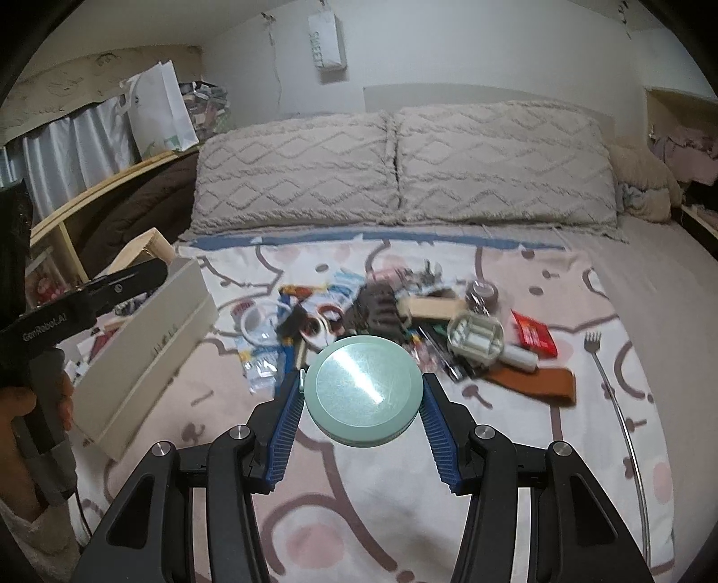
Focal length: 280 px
Give me the depth of point x=455, y=469. In inches, please. Leave out the unit.
Answer:
2.5
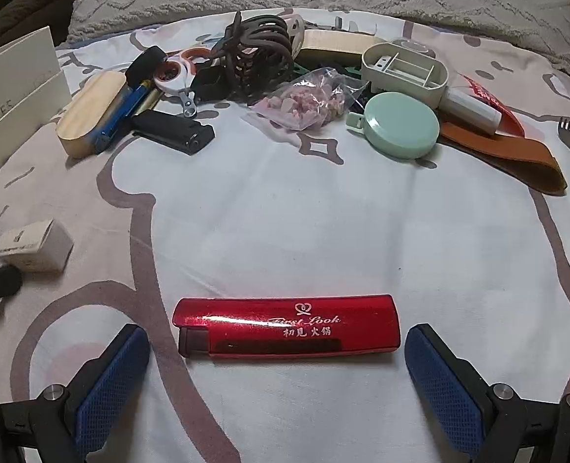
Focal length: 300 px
Give me the depth of point x=327, y=280. In inches, please. Leave out the unit.
Answer:
4.5
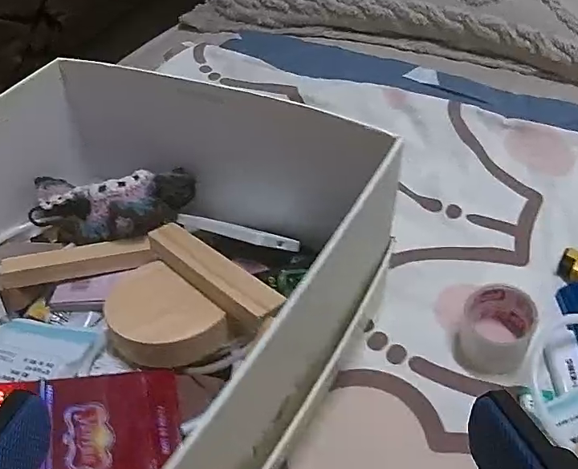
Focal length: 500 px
Give me the depth of point x=540, y=168. In inches, please. Leave out the unit.
Answer:
13.7
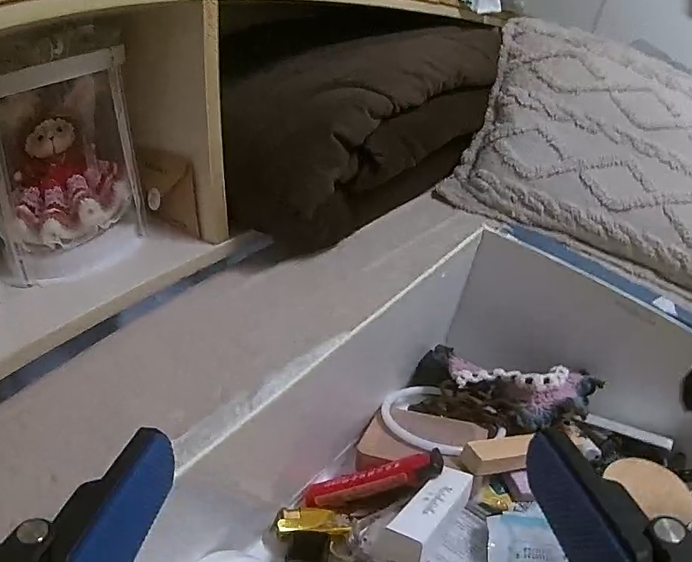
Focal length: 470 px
Give me the depth of point x=378, y=434. In inches, please. Leave out the unit.
Answer:
10.4
